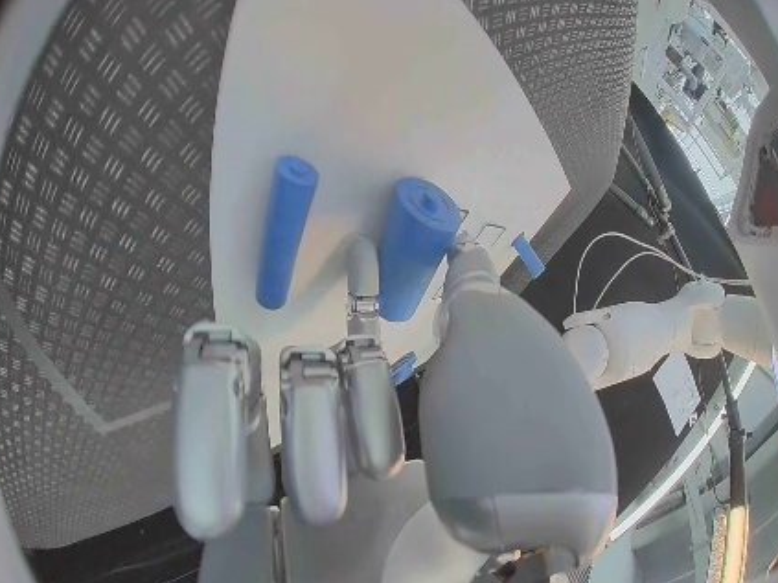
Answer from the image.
1. Estimate the camera's range to the thinner blue cylinder.
~72 mm
2. what's the real distance the thinner blue cylinder to the board
~49 mm
3. Okay, and how long is the thinner blue cylinder?
~48 mm
